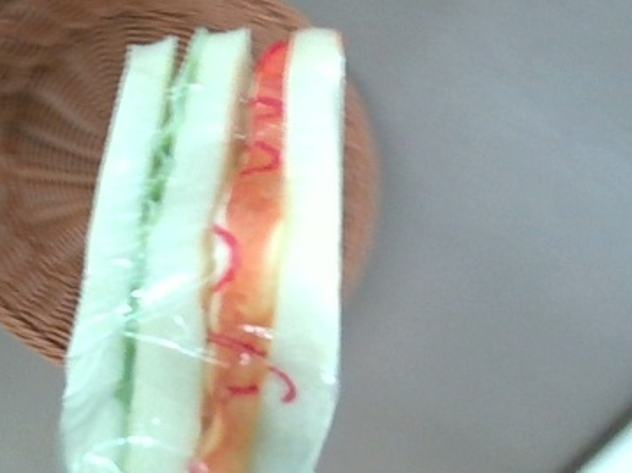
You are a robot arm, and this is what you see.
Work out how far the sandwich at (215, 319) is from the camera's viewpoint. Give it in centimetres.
Depth: 11.4 centimetres.
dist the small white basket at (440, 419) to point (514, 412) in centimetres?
I can't spot any small white basket.
